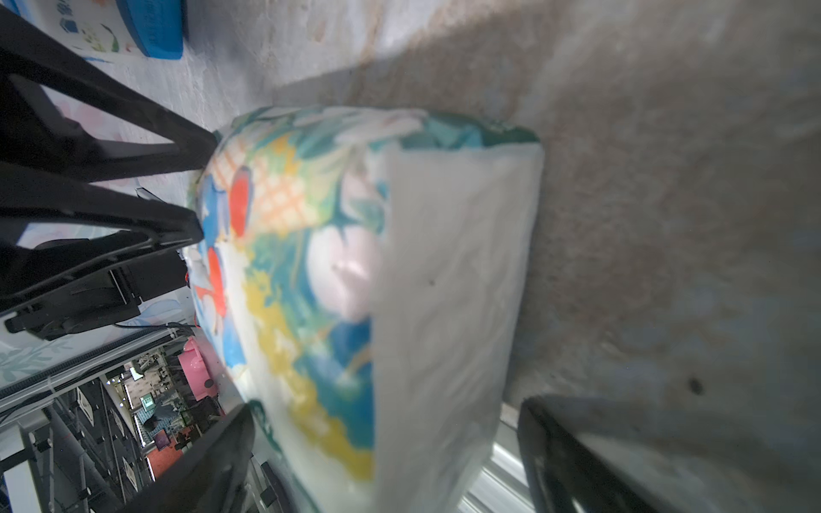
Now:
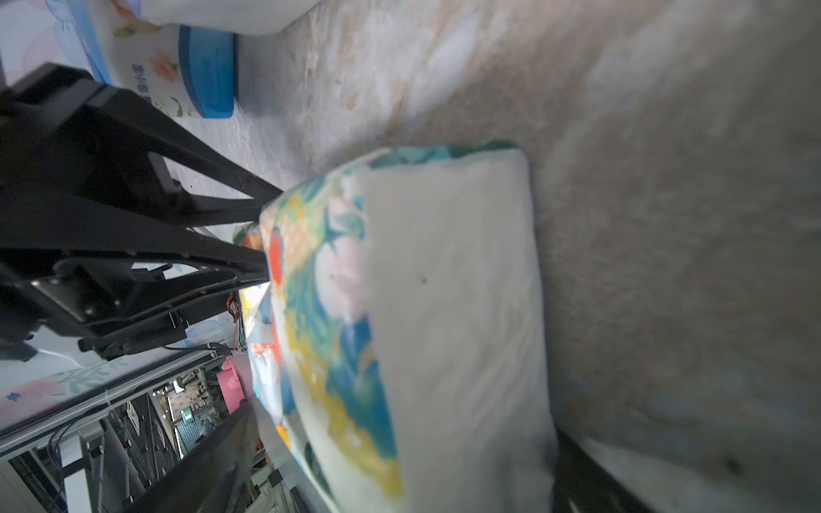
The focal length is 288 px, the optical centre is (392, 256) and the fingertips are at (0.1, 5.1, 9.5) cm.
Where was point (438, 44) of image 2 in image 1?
out of view
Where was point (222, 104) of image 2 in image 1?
[168, 40]
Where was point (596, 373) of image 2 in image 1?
[572, 311]
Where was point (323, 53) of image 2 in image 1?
out of view
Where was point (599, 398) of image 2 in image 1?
[573, 336]
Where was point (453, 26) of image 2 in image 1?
out of view
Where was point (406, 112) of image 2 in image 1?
[381, 40]
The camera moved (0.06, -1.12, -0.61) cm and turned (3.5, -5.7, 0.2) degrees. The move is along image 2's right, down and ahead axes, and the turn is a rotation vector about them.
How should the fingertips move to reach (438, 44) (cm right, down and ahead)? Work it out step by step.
Match in image 1: out of view, so can't triangulate
Estimated depth ~ 8.4 cm
Right of the camera ~ 1.3 cm
Down from the camera ~ -5.8 cm
Offset = (right, down, depth) - fingertips = (1.3, -5.8, 8.4) - (0.1, 5.1, 9.5) = (1.2, -10.9, -1.1) cm
Between the fingers? no
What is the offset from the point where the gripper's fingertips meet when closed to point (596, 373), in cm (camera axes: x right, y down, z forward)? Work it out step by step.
Match in image 1: (572, 311)
Lens distortion: small, but non-square pixels can throw off triangulation
Estimated depth ~ 7.7 cm
Right of the camera ~ 5.5 cm
Down from the camera ~ 2.9 cm
Offset = (right, down, depth) - fingertips = (5.5, 2.9, 7.7) - (0.1, 5.1, 9.5) = (5.4, -2.2, -1.8) cm
Between the fingers? no
